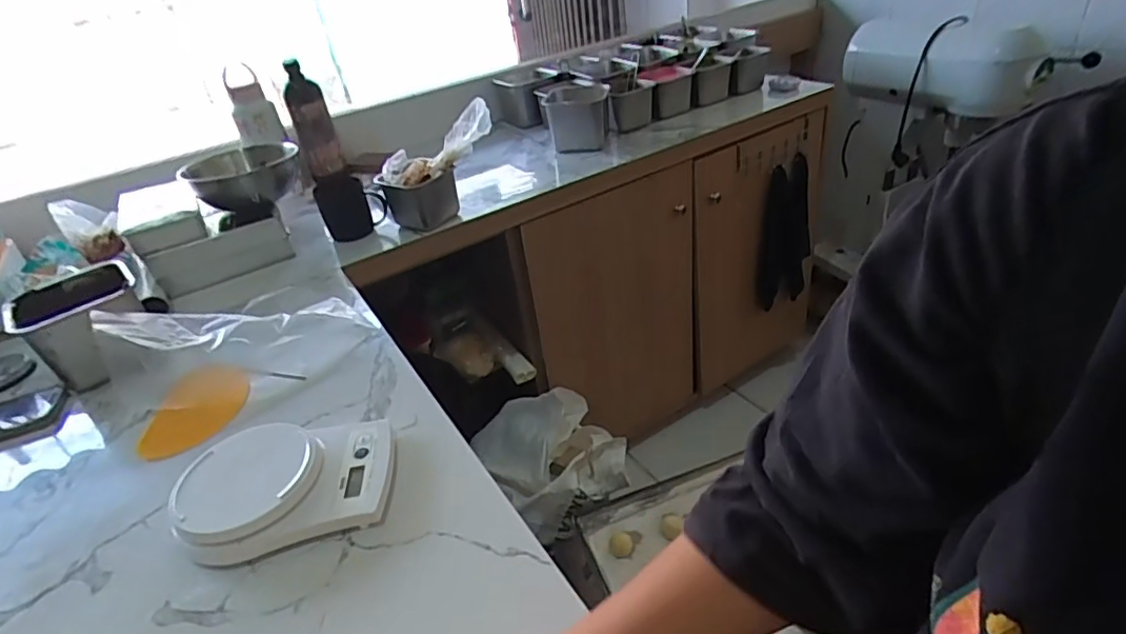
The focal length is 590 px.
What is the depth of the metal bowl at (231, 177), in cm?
101.1
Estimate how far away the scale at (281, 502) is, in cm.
54.1
